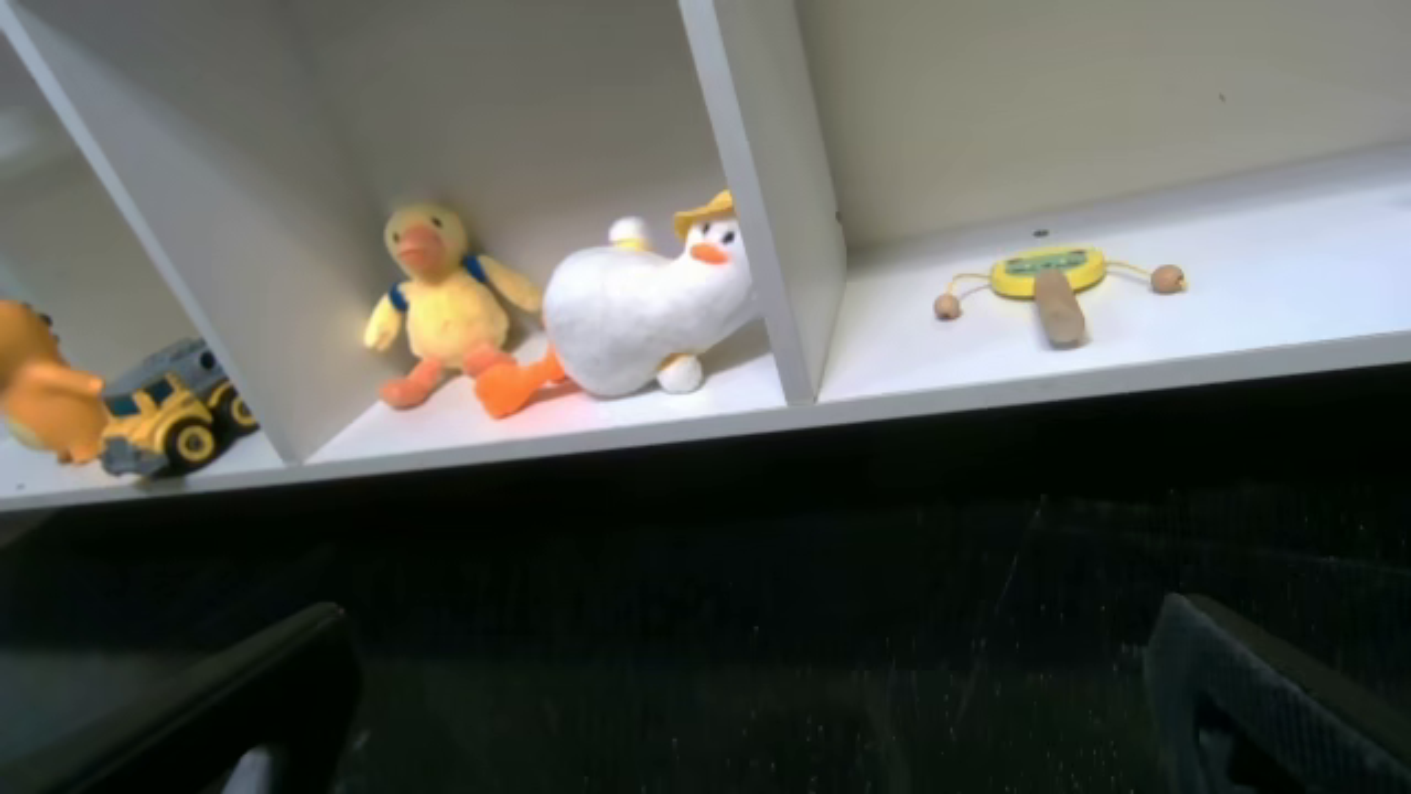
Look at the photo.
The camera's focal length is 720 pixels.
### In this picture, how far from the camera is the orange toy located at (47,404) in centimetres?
Close to 54 cm.

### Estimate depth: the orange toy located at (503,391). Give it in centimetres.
I'd say 40 cm.

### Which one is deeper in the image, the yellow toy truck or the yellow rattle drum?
I think the yellow toy truck.

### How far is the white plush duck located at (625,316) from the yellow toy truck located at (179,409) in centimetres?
About 32 cm, straight-line.

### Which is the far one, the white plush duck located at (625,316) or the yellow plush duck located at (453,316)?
Looks like the yellow plush duck.

